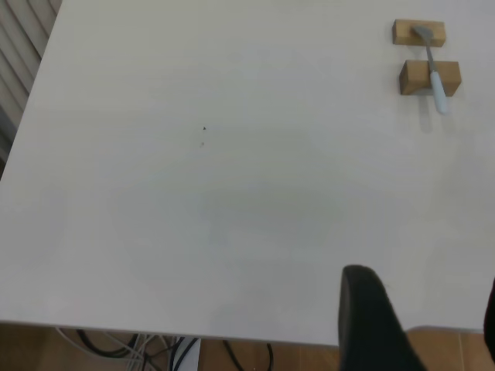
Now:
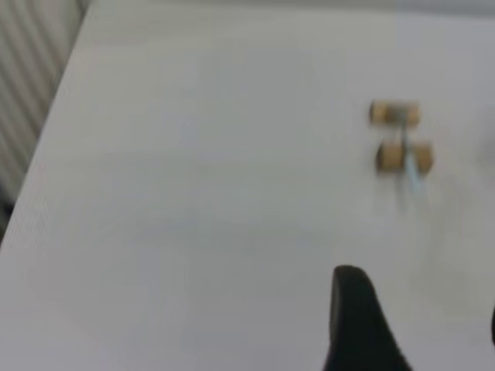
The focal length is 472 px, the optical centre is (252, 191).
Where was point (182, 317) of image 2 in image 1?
[196, 239]
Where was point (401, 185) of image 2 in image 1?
[425, 105]
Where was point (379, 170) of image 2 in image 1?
[402, 91]
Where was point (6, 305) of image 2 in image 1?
[15, 227]
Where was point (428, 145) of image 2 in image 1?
[455, 64]
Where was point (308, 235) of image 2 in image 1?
[325, 159]
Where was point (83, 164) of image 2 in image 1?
[88, 86]
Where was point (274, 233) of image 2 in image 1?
[289, 157]
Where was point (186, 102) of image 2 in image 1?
[196, 22]
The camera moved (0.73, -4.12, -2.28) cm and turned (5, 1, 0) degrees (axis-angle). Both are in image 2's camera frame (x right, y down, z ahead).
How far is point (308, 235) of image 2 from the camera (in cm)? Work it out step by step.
Match in image 1: (325, 159)
Lens distortion: small
With the camera's turn undone = (325, 159) rotated by (-5, -1, 0) degrees = (316, 200)
Parallax in y = 200 - 235 = -35 px
Pixels from centre = 200 - 191 = 9 px
Depth = (focal length * move down - pixels from centre * move ahead) / parallax = (472 * (-4.12) - 9 * (-2.28)) / (-35) = (-1944.64 - (-20.52)) / (-35) = -1924.12 / (-35) = 55.0 cm
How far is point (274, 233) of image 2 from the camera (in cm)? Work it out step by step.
Match in image 1: (289, 157)
Lens distortion: small
With the camera's turn undone = (289, 157) rotated by (-5, -1, 0) degrees = (281, 198)
Parallax in y = 198 - 233 = -35 px
Pixels from centre = 198 - 191 = 7 px
Depth = (focal length * move down - pixels from centre * move ahead) / parallax = (472 * (-4.12) - 7 * (-2.28)) / (-35) = (-1944.64 - (-15.96)) / (-35) = -1928.68 / (-35) = 55.1 cm
